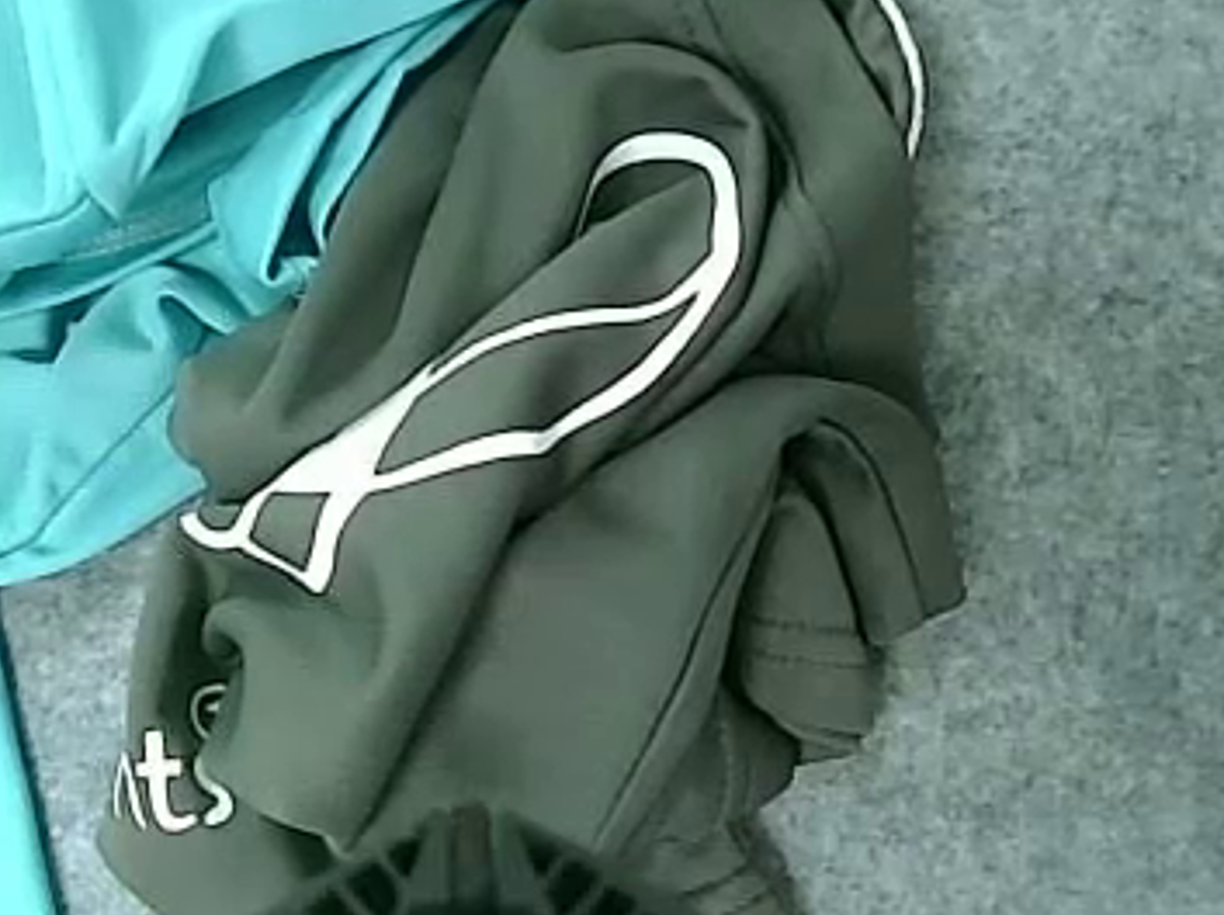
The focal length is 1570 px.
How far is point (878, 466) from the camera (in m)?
0.24
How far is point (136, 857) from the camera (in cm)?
24.5
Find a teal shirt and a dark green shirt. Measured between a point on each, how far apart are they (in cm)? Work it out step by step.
Teal shirt: at (5, 206), depth ≈ 23.6 cm
Dark green shirt: at (591, 483), depth ≈ 22.5 cm
Offset in the image plane ≈ 9.7 cm
Depth offset = 23.6 - 22.5 = 1.1 cm
Total distance = √(offset in the image plane² + depth offset²) = √(9.7² + 1.1²) = 9.8 cm
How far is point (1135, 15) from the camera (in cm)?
25.4
